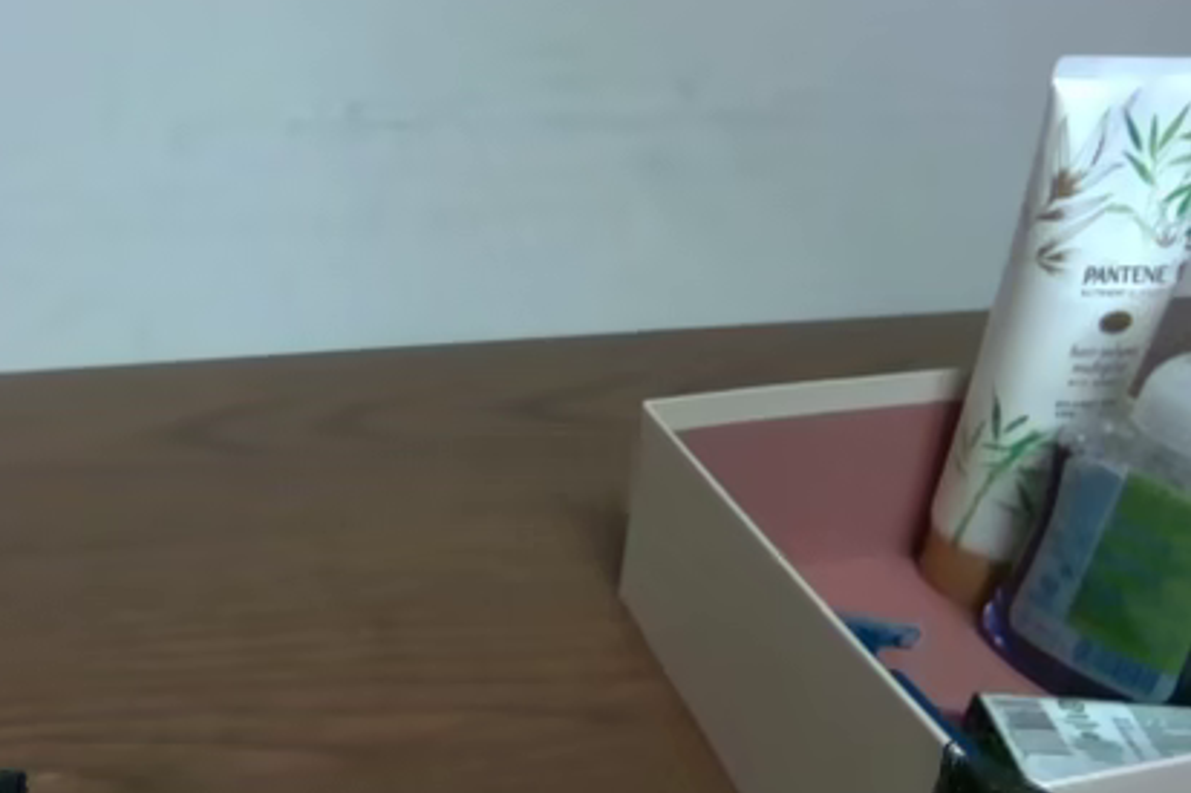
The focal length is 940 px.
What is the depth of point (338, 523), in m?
0.447
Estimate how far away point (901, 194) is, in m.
0.638
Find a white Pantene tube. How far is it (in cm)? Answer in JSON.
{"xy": [1149, 119], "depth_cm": 29.8}
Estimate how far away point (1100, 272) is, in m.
0.320
